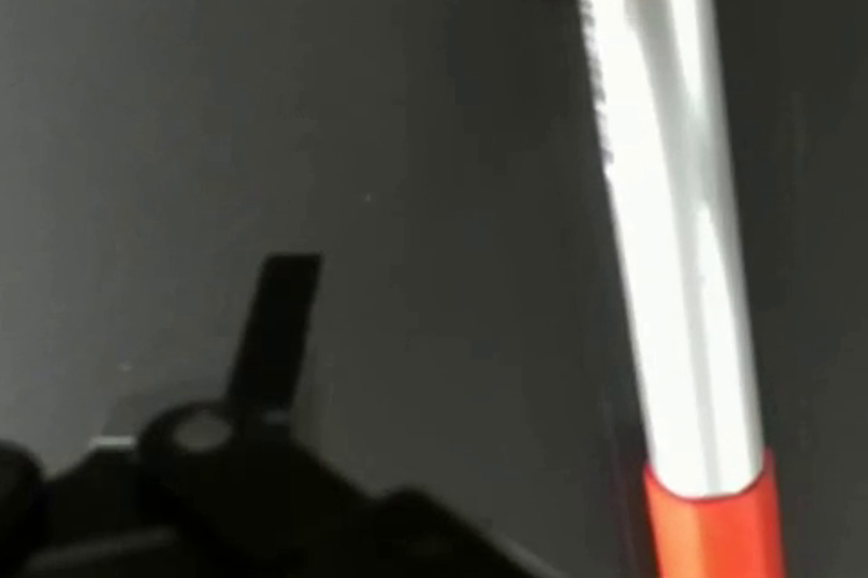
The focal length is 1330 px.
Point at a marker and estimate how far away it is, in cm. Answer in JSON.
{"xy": [675, 220], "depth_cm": 17.8}
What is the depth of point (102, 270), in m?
0.186
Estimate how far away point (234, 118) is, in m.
0.178
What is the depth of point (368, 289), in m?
0.193
